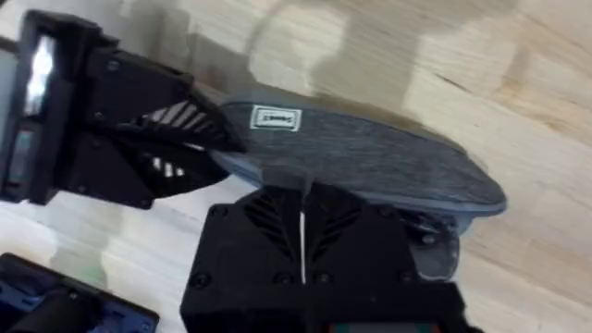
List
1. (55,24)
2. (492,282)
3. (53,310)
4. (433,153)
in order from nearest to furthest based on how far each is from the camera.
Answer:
1. (55,24)
2. (433,153)
3. (492,282)
4. (53,310)

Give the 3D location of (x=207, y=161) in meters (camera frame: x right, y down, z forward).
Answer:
(-0.062, 0.000, 0.229)

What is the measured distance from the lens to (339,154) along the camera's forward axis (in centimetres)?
23.8

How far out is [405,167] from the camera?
0.235 metres

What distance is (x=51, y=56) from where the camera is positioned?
165 mm

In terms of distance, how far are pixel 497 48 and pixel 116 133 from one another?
0.921 feet

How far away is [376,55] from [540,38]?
0.406 feet

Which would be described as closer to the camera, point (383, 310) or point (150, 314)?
point (383, 310)

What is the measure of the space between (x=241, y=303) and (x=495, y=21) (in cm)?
27.6

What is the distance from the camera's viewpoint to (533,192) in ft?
1.001

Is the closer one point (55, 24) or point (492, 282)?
point (55, 24)

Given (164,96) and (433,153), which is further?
(433,153)

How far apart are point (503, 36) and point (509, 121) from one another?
0.070m

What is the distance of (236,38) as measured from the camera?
0.934 ft

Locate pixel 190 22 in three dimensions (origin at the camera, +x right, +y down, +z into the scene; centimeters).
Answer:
(-9.2, -11.7, 28.4)

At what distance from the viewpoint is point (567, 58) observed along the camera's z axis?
0.863ft

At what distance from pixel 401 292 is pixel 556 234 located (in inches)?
11.87

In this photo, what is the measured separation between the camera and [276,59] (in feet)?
0.943

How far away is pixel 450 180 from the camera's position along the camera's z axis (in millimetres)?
234

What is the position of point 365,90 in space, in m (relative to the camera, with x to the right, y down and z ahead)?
(0.056, -0.061, 0.288)

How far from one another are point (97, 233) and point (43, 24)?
0.279 metres

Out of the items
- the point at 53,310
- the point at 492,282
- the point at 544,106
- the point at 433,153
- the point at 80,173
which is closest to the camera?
the point at 80,173

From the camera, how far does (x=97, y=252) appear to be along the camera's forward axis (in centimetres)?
38.5
